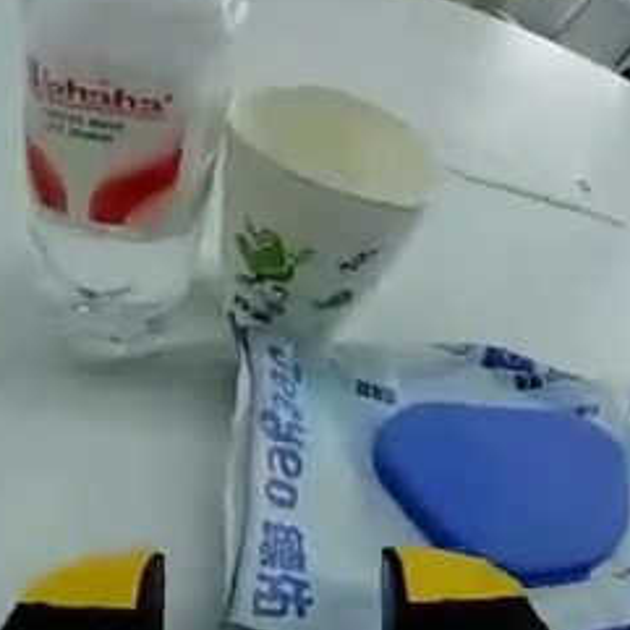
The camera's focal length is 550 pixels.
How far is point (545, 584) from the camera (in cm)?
14.5
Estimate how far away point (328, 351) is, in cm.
20.2
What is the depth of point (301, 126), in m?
0.18
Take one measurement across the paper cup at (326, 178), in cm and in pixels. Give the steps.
Actual size ≈ 9.1 cm
Endpoints: (294, 335), (345, 92)
Size in the image = sqrt((345 - 294)^2 + (335 - 92)^2) = 248 px
